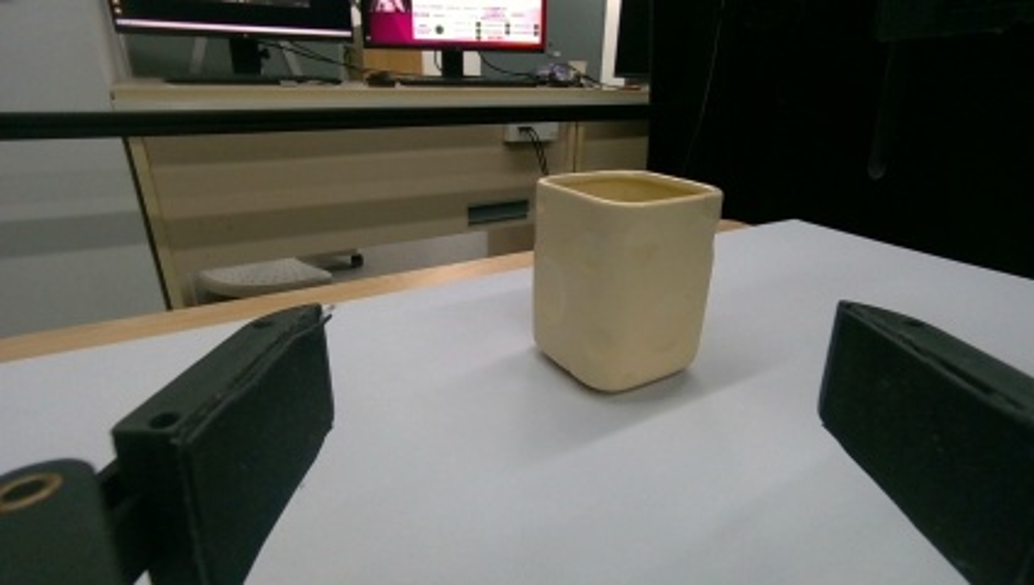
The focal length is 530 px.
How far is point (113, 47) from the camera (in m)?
1.238
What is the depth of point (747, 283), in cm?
45.9
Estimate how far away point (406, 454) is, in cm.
24.8
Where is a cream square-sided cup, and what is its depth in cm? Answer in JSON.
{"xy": [625, 281], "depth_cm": 26.3}
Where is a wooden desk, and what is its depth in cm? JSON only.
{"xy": [367, 171], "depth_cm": 139.8}
